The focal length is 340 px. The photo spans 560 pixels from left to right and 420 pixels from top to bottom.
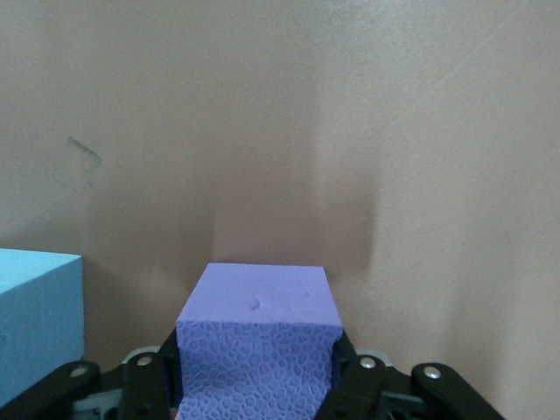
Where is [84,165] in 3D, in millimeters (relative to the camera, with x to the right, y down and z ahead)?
(-102, -25, 173)

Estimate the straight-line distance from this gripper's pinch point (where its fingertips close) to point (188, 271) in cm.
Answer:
5.3

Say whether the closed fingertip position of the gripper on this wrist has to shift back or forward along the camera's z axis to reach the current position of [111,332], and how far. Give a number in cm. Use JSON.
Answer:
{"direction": "forward", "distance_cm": 2.5}

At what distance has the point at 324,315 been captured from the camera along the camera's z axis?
0.426ft

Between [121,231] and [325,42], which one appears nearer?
[325,42]

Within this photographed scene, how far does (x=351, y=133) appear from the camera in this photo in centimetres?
16.5

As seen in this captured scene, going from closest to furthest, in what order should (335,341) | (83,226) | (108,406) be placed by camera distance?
(108,406)
(335,341)
(83,226)

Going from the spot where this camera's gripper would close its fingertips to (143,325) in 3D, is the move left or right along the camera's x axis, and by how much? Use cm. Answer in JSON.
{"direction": "left", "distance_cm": 6.7}

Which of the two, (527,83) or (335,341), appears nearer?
(335,341)

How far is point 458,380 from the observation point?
10.3cm

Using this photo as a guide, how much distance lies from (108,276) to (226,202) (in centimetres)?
7.8

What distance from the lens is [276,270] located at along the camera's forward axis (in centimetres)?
17.1

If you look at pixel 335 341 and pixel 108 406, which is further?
pixel 335 341

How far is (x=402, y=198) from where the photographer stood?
0.555 ft

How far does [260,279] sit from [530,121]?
0.489 feet

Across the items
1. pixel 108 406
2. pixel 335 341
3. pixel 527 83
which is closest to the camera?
pixel 108 406

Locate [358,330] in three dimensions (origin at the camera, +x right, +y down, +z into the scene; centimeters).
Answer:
(4.1, 6.3, 18.2)

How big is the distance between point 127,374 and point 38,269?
89 mm

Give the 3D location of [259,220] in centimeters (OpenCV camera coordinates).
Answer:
(-1.2, 0.4, 17.4)

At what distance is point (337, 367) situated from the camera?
121mm

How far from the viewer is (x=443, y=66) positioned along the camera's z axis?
15.8 cm

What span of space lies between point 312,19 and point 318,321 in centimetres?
13.4

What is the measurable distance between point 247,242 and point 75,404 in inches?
3.86

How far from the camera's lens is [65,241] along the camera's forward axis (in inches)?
7.13

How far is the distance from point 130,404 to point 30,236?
5.57 inches

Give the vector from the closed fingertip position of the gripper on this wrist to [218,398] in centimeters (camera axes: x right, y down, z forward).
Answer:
(-1.4, 0.9, -3.5)

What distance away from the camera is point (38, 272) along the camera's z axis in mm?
156
